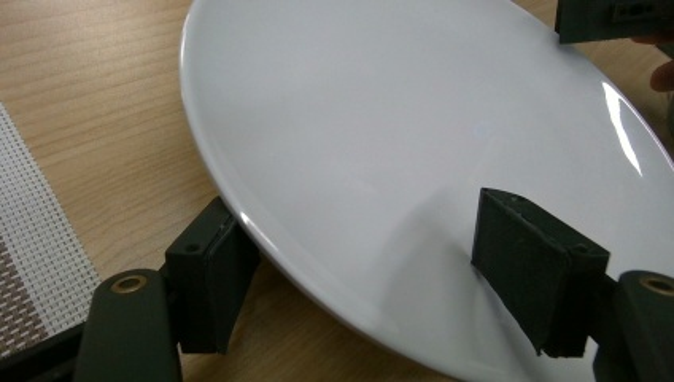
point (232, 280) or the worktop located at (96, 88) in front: Point (232, 280)
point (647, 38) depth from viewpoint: 183mm
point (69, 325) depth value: 85mm
